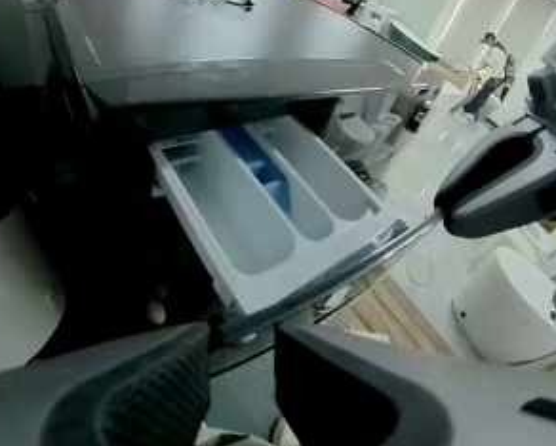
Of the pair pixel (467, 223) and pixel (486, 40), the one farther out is pixel (486, 40).
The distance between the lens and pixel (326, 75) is 265 mm.
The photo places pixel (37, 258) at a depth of 410 mm.
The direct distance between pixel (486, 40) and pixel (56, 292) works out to 6684 mm.
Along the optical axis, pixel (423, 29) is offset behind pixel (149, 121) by 4706 mm.
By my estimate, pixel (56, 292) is 485 mm from the camera.
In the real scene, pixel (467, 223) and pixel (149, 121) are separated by 223 mm, point to point.
